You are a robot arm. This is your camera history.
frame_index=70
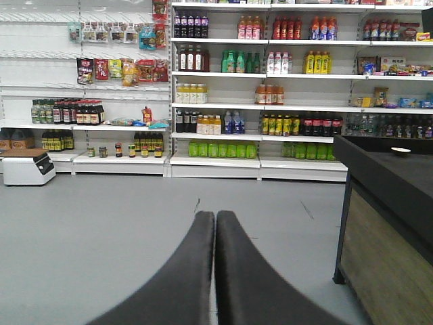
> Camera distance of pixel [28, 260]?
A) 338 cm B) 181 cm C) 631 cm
B) 181 cm
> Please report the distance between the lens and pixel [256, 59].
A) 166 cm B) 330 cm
B) 330 cm
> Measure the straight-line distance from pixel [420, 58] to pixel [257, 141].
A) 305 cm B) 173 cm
B) 173 cm
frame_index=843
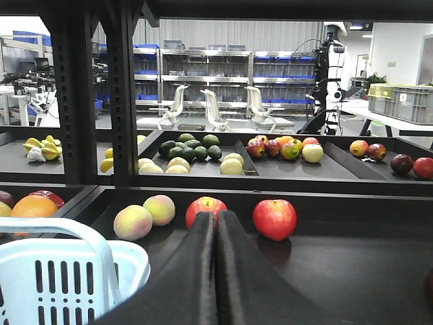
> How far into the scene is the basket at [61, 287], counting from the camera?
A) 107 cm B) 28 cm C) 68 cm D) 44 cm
D) 44 cm
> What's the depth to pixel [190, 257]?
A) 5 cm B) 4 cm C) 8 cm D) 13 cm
C) 8 cm
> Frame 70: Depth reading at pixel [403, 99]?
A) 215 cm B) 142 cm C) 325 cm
C) 325 cm
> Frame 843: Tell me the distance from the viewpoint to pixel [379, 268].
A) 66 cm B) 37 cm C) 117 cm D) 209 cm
A) 66 cm
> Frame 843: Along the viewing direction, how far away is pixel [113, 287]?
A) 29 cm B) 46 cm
A) 29 cm
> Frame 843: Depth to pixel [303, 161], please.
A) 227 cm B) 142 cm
B) 142 cm
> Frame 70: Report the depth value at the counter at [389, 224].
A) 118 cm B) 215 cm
A) 118 cm
